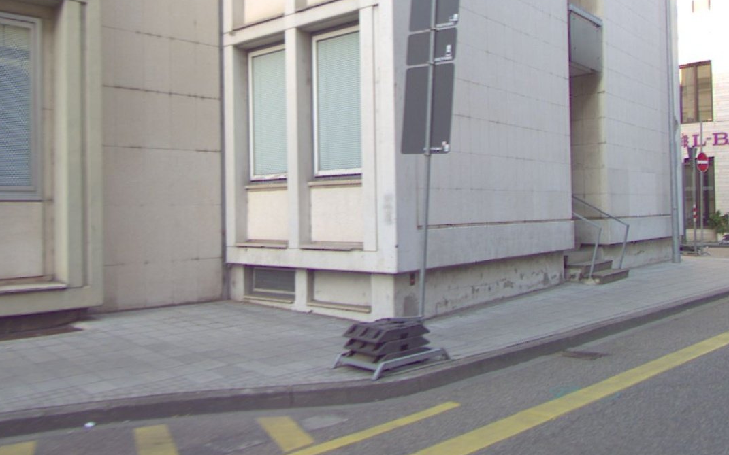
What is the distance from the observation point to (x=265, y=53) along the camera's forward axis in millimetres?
10153

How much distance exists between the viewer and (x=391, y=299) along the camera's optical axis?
876cm

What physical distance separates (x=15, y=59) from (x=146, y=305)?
3.65 meters

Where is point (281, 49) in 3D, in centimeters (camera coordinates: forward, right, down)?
(997, -124, -256)

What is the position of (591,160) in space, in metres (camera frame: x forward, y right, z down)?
(15.06, 4.63, -1.37)

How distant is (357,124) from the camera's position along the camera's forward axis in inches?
362

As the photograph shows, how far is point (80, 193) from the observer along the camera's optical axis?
8009 millimetres

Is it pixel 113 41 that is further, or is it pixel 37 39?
pixel 113 41

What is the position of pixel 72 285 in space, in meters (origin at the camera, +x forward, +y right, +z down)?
(7.91, -3.59, 0.70)

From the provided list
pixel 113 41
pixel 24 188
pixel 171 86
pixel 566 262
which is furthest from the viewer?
pixel 566 262

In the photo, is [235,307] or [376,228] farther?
[235,307]

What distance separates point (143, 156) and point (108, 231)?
46.0 inches

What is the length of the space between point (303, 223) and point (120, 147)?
2.76m

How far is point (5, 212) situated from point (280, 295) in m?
3.97

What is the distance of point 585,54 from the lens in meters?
13.9

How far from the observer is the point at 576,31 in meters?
13.4

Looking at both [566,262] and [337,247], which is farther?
[566,262]

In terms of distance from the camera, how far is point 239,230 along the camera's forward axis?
403 inches

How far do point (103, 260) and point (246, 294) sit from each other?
2310mm

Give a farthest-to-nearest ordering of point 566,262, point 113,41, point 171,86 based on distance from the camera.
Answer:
point 566,262 → point 171,86 → point 113,41

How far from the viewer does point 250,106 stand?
1032 cm

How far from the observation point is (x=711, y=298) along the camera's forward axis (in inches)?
491

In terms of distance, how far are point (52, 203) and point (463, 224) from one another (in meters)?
5.55
